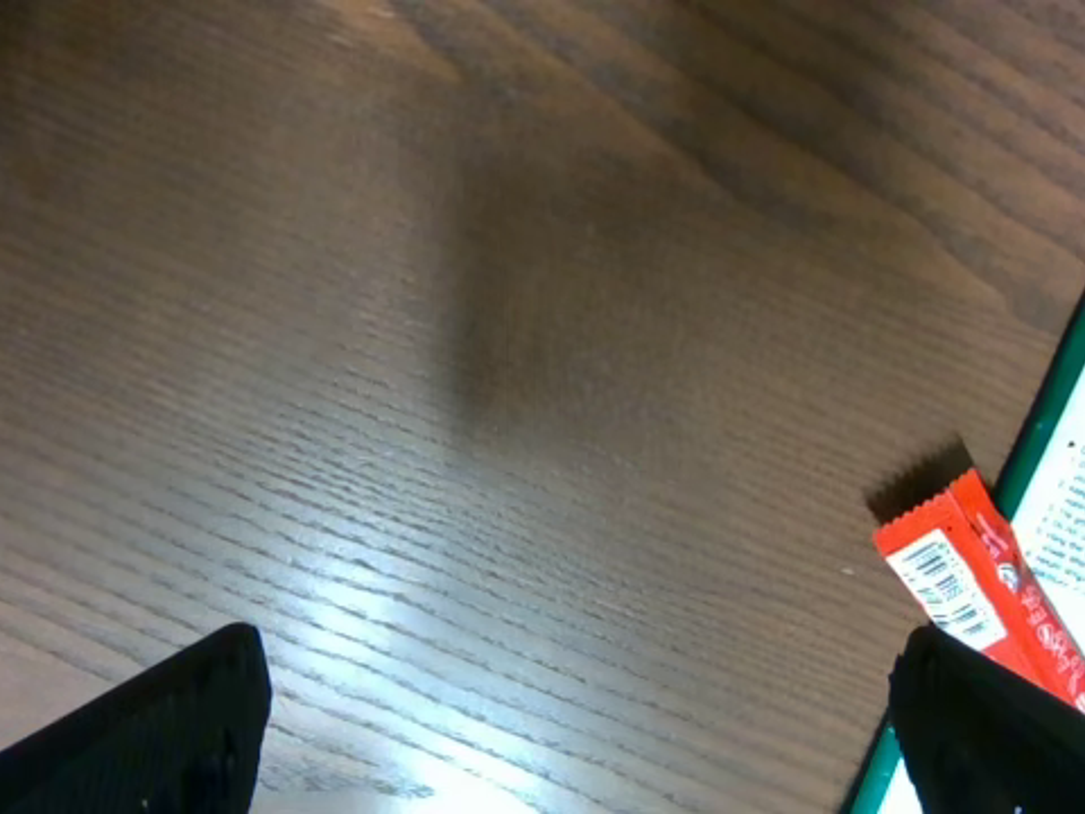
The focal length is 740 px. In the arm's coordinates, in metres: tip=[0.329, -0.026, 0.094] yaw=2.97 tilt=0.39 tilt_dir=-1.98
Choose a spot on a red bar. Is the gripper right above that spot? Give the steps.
Red bar: pixel (988, 600)
Spot straight below the gripper: (537, 504)
Error right in the image ≈ 0.117 m
Error up in the image ≈ -0.022 m
Image right, in the arm's axes = (cos(yaw), sin(yaw)) = (cos(2.97), sin(2.97)) = (-0.985, 0.171)
Image up, in the arm's axes = (-sin(yaw), cos(yaw)) = (-0.171, -0.985)
Move = error right × image right + error up × image up = 0.117 × (-0.985, 0.171) + (-0.022) × (-0.171, -0.985) = (-0.111, 0.042) m
Target = tip + move = (0.329, -0.026) + (-0.111, 0.042) = (0.218, 0.016) m
Length of the move = √((-0.111)² + 0.042²) = 0.119 m
Lined up (within 0.02 m)? 0.119 ≥ 0.02, so no
